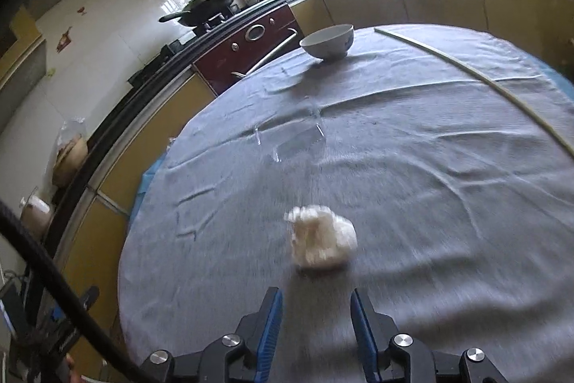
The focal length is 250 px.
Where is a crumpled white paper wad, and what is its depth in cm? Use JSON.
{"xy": [321, 238], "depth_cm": 18.3}
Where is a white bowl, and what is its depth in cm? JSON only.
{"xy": [328, 41], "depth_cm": 35.8}
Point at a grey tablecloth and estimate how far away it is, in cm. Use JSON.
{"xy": [430, 227], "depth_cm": 18.0}
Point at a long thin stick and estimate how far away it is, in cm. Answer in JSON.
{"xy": [490, 85], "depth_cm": 22.5}
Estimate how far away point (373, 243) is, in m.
0.195
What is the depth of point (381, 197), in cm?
21.3
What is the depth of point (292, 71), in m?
0.455
